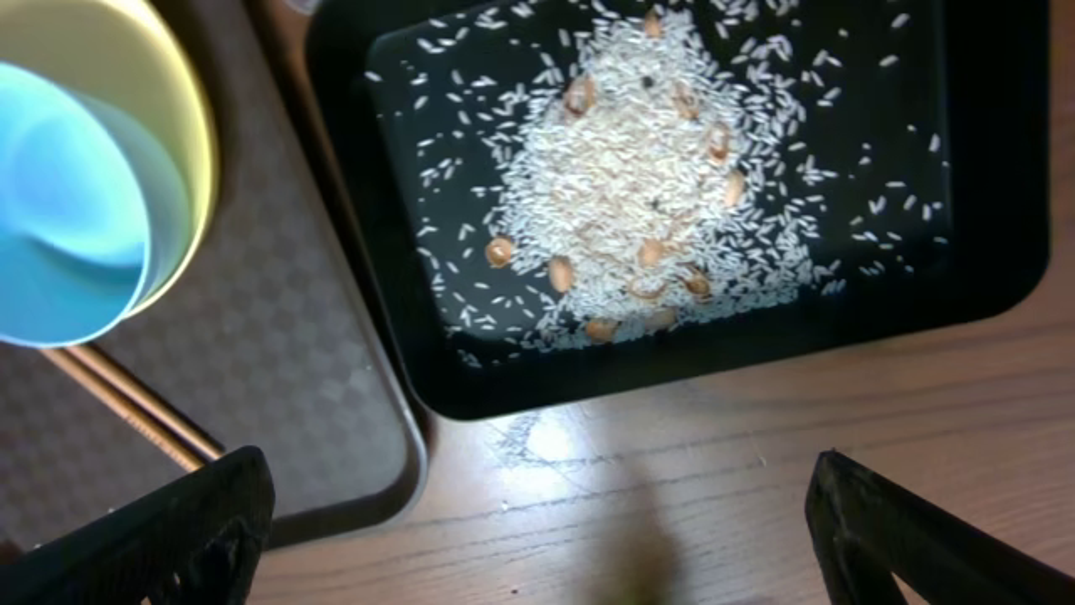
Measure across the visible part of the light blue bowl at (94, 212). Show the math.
Actual size ~ 10.4 cm
Edges: (94, 101), (94, 336)
Apparent size = 336 - 101 = 235 px
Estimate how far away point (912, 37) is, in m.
0.23
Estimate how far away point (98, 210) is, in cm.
27.3
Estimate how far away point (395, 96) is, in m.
0.25
